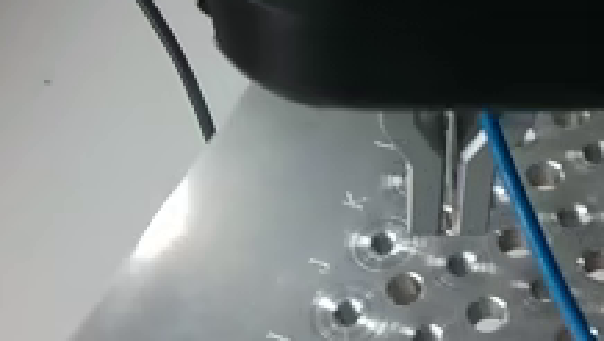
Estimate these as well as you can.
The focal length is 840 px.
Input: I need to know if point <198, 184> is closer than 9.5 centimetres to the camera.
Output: no
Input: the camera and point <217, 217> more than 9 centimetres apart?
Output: yes
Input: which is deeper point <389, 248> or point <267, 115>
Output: point <267, 115>
